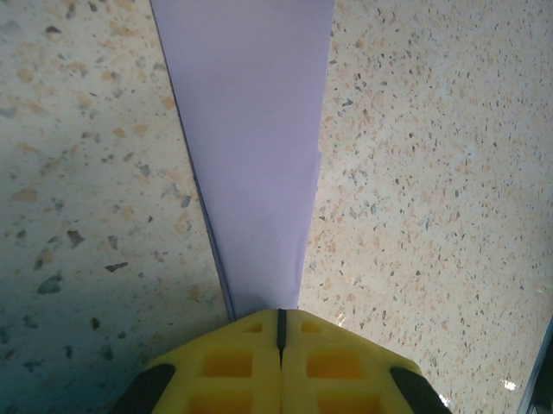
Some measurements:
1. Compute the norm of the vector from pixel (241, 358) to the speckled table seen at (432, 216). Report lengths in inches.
About 4.3 inches.
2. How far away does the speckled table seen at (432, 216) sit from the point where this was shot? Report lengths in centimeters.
About 14.6 centimeters.
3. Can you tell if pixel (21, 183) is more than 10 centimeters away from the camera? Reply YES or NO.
NO.
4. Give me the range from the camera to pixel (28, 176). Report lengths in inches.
About 2.5 inches.
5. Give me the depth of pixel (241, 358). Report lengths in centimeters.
About 7.0 centimeters.
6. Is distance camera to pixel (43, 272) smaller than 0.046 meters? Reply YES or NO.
NO.
